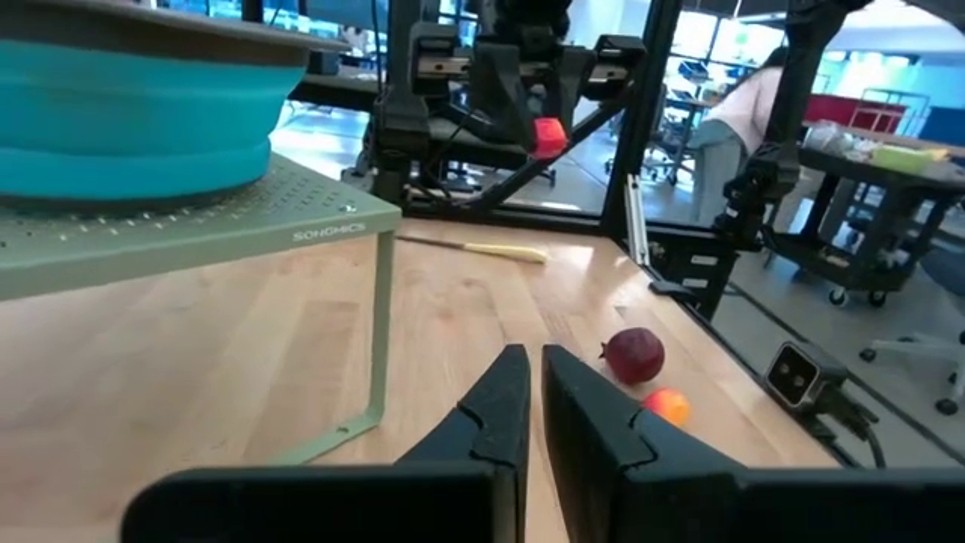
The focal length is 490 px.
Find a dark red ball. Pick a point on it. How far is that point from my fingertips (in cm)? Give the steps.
Where the fingertips would meet: pixel (531, 361), depth ≈ 11.0 cm
Dark red ball: pixel (631, 353), depth ≈ 41.0 cm
Forward = object depth - fingertip depth = 41.0 - 11.0 = 30.0 cm
Right of the fingertips ≈ 11.2 cm
Down from the fingertips ≈ 4.6 cm
Straight-line distance = sqrt(forward^2 + right^2 + down^2) = sqrt(30.0^2 + 11.2^2 + 4.6^2) = 32.4 cm
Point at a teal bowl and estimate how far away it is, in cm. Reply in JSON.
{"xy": [145, 91], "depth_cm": 17.1}
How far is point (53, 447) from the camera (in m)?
0.277
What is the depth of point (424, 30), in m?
0.352
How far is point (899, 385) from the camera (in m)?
2.365
